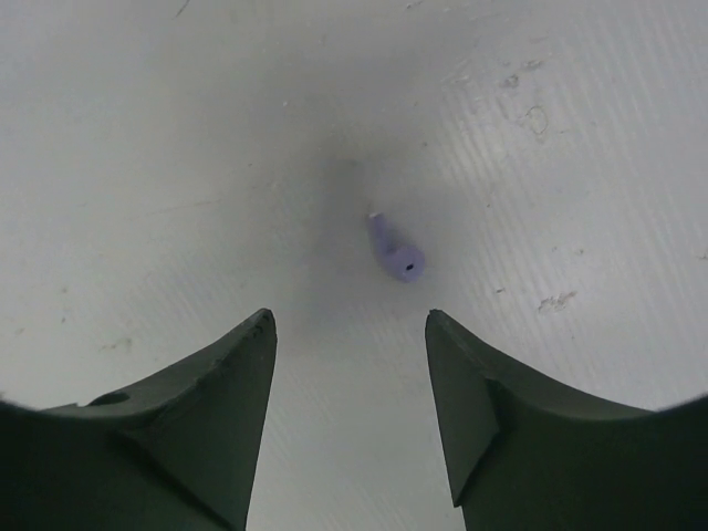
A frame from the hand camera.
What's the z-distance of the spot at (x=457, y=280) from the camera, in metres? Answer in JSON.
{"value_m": 0.189}

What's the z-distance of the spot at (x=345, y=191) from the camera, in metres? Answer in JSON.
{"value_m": 0.184}

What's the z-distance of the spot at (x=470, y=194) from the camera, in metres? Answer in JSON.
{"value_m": 0.179}

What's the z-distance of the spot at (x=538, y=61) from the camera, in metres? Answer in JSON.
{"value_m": 0.163}

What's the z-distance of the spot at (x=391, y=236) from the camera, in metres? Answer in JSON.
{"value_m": 0.186}

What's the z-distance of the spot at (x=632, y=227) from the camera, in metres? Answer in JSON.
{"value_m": 0.175}

